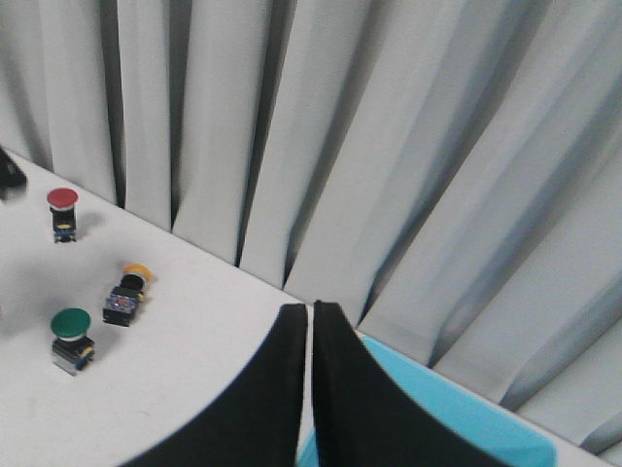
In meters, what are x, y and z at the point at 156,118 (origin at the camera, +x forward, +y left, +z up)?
(0.623, 0.196, 0.135)

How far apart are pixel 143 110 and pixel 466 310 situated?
49.7cm

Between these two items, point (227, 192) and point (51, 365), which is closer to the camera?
point (51, 365)

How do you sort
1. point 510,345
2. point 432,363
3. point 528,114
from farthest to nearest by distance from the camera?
1. point 432,363
2. point 510,345
3. point 528,114

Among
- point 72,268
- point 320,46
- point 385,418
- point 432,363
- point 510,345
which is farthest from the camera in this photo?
point 432,363

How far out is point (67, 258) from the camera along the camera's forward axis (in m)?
0.673

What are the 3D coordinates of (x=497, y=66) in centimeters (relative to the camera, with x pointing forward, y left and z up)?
(47.5, -18.6, 15.3)

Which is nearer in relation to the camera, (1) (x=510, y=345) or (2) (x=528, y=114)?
(2) (x=528, y=114)

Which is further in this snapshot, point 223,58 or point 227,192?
point 227,192

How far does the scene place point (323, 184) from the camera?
24.58 inches

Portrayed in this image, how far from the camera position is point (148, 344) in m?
0.606

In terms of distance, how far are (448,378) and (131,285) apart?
1.511ft

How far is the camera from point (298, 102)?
519mm

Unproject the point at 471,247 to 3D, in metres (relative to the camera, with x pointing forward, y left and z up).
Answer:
(0.553, -0.189, -0.029)

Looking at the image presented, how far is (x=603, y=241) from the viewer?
475mm

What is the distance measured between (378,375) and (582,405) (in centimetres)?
65.1

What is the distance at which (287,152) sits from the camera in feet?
1.843

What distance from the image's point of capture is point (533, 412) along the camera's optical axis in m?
0.662

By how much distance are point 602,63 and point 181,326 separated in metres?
0.550

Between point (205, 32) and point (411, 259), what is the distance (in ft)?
1.149

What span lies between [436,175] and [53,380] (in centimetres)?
48.7

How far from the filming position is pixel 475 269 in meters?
0.580

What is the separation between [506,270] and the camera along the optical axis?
0.576m
